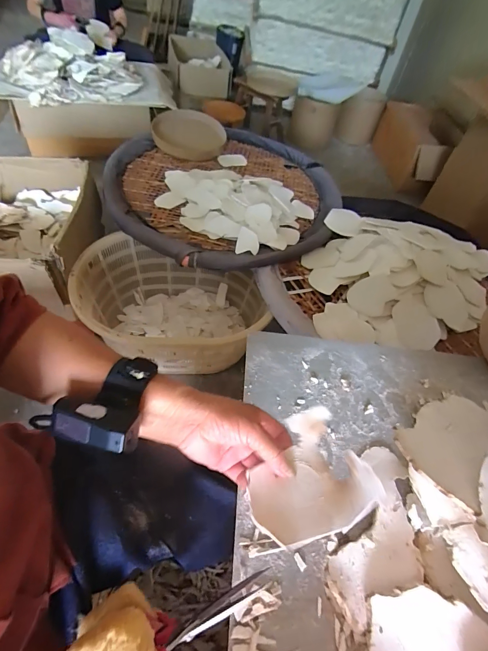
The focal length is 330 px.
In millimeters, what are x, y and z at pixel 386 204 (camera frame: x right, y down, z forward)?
(580, -491, 1355)

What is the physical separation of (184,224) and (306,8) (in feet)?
5.916

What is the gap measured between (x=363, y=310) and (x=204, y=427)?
2.492 feet

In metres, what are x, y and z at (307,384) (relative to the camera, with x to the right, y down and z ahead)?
(0.095, 0.088, 0.498)

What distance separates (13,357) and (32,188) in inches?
49.51

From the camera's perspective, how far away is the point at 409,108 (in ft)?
6.452

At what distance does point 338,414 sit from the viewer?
1.551 feet

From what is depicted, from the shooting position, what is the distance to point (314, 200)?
1.249 metres

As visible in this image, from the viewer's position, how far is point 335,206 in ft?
3.923

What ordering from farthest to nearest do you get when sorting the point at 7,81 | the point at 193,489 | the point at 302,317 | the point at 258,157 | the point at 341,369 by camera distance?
the point at 7,81, the point at 258,157, the point at 302,317, the point at 341,369, the point at 193,489

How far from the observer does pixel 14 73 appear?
1.838 metres

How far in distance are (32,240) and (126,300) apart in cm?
40.2

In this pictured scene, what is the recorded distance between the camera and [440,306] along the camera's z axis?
3.061ft

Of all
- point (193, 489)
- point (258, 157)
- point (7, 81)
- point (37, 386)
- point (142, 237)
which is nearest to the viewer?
point (37, 386)

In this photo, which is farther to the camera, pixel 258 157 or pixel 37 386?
pixel 258 157

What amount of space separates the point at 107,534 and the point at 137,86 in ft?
7.860

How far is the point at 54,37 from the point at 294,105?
5.074 ft

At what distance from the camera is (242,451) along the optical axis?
1.121ft

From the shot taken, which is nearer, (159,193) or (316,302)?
(316,302)

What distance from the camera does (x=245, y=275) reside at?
3.844 feet

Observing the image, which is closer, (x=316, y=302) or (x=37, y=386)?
(x=37, y=386)

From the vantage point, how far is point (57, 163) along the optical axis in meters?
1.166

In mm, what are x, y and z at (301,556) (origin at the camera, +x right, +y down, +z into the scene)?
(63, 254, 366)
